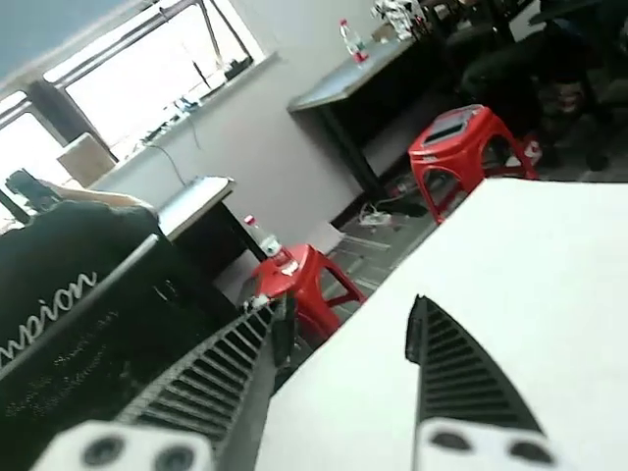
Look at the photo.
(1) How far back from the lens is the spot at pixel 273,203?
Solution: Somewhere near 194.0 cm.
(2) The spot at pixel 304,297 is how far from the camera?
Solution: It's about 116.4 cm away.
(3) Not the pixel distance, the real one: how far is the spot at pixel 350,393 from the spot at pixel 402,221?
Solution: ~134.3 cm
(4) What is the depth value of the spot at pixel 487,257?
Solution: The depth is 43.8 cm.
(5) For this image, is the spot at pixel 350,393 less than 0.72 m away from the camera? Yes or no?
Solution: Yes.
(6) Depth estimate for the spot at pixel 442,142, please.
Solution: The depth is 128.6 cm.
